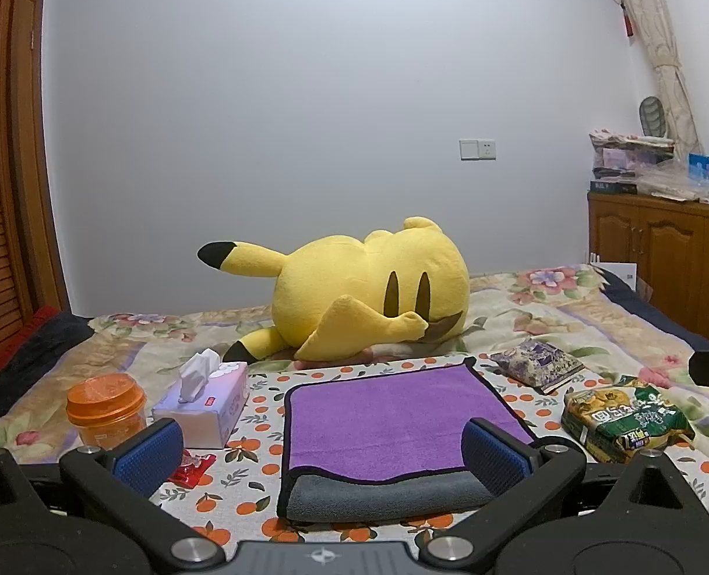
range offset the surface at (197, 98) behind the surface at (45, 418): 1141mm
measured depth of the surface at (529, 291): 1103mm
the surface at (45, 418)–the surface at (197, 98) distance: 1553mm
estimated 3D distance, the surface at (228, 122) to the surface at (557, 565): 1920mm
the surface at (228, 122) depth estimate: 1721mm
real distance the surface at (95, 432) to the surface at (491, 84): 2004mm
